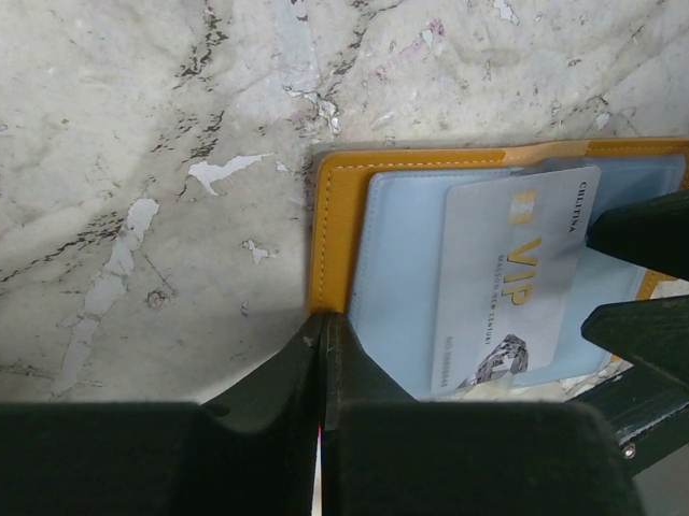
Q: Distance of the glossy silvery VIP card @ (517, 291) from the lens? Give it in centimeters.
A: Its depth is about 16.6 centimeters.
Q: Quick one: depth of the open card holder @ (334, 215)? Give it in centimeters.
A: It's about 13.3 centimeters away.
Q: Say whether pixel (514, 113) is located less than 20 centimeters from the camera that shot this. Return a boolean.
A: true
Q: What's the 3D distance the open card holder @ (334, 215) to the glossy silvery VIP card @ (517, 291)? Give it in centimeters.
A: Straight line: 7.7 centimeters.
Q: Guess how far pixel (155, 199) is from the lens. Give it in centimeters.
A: Somewhere near 11.6 centimeters.
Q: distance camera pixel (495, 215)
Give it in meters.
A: 0.148 meters, roughly.
